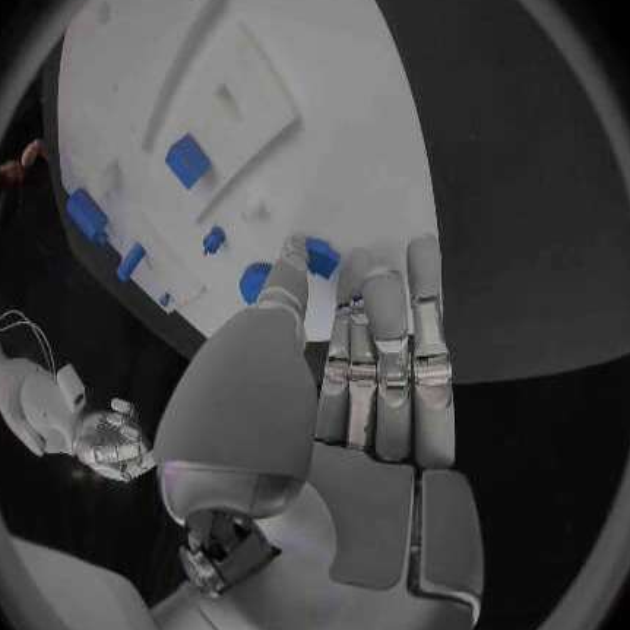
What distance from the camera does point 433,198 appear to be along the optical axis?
9.9 centimetres

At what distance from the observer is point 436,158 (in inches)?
3.44

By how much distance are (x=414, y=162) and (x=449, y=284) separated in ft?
0.31

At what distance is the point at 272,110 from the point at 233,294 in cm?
16.8

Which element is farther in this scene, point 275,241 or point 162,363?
point 162,363

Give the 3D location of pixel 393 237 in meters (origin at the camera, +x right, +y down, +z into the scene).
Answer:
(0.053, -0.042, 0.126)

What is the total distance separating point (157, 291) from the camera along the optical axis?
0.24 metres

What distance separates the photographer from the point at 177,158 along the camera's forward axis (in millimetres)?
84

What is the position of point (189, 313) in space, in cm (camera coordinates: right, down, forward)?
(-20.1, -0.4, 28.5)

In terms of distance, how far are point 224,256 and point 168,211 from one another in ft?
0.21

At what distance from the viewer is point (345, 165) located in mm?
102

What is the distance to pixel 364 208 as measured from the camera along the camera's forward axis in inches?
4.63

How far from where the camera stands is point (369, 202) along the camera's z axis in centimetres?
11.4

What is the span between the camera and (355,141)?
0.09m

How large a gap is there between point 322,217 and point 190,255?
5.60 inches

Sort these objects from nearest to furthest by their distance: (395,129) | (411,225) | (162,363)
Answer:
1. (395,129)
2. (411,225)
3. (162,363)

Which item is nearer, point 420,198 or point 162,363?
point 420,198

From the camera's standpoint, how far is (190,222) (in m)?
0.15

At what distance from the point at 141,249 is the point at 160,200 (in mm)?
70

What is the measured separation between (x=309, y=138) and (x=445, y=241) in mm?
105

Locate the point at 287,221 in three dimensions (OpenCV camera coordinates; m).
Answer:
(-0.019, -0.053, 0.137)

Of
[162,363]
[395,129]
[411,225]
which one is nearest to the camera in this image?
[395,129]
